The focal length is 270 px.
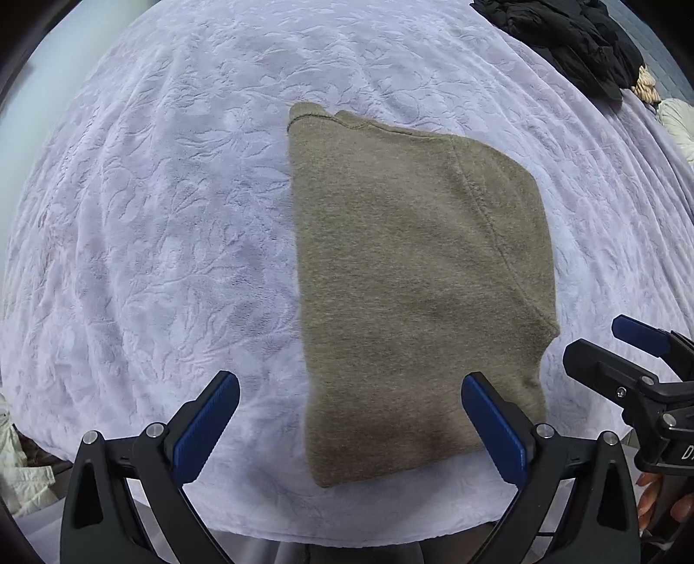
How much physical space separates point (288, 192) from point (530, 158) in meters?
0.285

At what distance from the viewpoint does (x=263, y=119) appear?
0.219 metres

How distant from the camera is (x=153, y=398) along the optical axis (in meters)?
0.167

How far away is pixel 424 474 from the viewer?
0.161 metres

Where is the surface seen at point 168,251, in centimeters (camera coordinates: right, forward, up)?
(-15.5, 19.1, 3.6)

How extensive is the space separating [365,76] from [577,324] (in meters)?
0.371

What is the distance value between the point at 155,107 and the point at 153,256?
203 millimetres

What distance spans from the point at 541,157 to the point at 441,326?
0.893ft

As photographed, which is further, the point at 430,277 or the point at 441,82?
the point at 441,82

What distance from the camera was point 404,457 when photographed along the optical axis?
153 mm

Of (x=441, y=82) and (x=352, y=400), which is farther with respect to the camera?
(x=441, y=82)

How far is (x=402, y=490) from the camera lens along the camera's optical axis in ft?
0.515

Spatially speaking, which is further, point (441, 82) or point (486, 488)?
point (441, 82)

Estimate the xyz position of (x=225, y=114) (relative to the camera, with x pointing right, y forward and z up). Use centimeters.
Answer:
(-13.1, 21.5, 19.1)

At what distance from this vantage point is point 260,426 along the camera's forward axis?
0.167 meters

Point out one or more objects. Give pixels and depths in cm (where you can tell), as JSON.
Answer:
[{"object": "pale round cushion", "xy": [679, 119]}, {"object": "folded olive-brown knit sweater", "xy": [412, 277], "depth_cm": 16.9}, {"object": "white embossed bedspread", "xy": [165, 226], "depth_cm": 19.5}]

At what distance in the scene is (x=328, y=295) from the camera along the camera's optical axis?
162 millimetres

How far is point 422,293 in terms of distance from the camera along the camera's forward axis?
16.9cm
